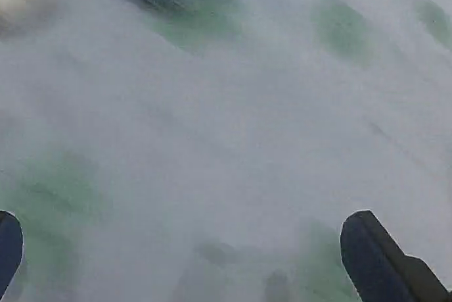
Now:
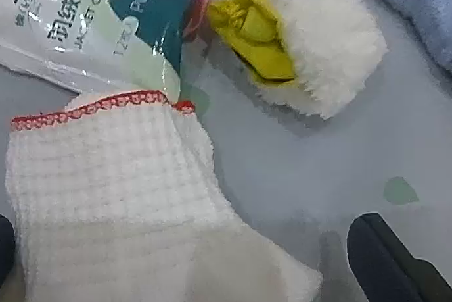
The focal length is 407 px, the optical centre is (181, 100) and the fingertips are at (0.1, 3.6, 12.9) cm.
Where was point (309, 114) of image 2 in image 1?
[4, 26]
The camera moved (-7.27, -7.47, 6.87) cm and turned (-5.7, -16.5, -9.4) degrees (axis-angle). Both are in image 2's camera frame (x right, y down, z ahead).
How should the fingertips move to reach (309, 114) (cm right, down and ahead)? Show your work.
In image 1: (4, 26)
Lens distortion: too large to triangulate
Estimated depth: about 13.5 cm
Right of the camera: about 4.4 cm
Down from the camera: about 0.5 cm
Offset = (right, down, depth) - fingertips = (4.4, 0.5, 13.5) - (0.1, 3.6, 12.9) = (4.3, -3.1, 0.6) cm
Would the fingertips close on that exact spot? no
